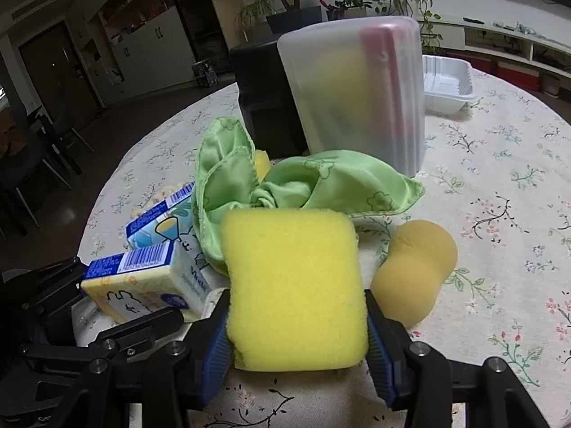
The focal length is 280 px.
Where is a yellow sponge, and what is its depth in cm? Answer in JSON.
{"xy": [298, 315], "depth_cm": 8.9}
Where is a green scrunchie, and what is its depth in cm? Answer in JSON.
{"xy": [351, 183], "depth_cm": 12.7}
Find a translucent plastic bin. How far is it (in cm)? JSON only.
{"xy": [353, 73], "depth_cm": 16.1}
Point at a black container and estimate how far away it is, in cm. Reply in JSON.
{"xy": [281, 23], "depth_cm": 161.4}
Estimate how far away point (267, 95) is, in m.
0.23
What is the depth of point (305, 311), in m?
0.09
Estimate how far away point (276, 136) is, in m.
0.25
